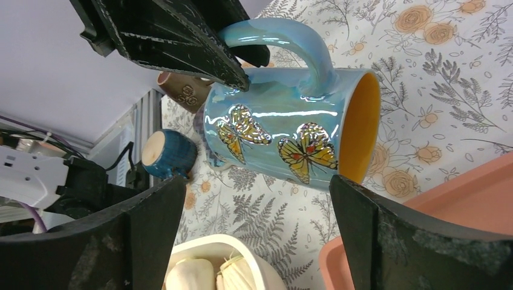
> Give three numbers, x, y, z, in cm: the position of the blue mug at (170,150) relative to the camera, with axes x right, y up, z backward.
(-14.2, -0.4, -41.9)
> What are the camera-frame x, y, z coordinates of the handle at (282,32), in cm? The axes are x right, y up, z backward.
(1.2, 5.7, -13.0)
